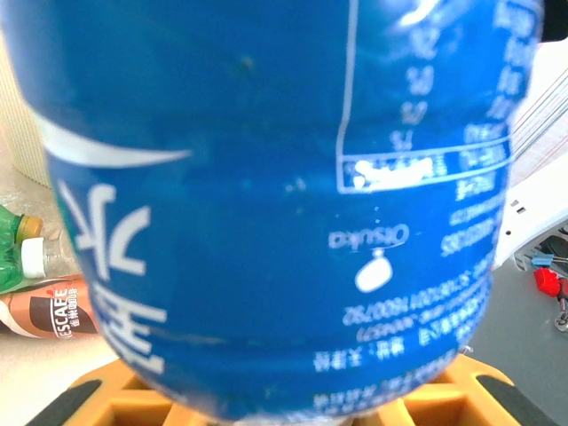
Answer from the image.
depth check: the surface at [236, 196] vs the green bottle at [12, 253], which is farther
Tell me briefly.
The green bottle at [12, 253], by depth.
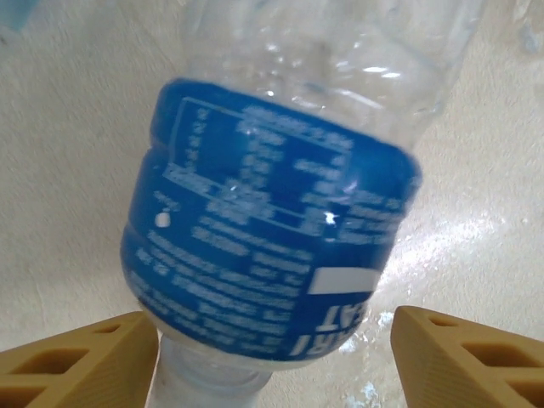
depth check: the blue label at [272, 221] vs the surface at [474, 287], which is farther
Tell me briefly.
The surface at [474, 287], by depth.
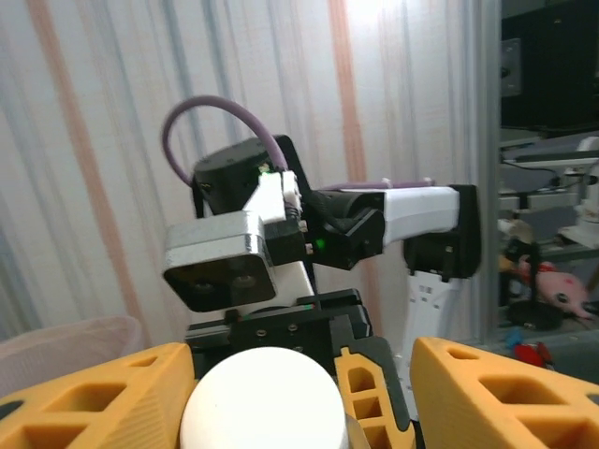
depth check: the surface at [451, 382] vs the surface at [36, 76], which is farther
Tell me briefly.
The surface at [36, 76], by depth.
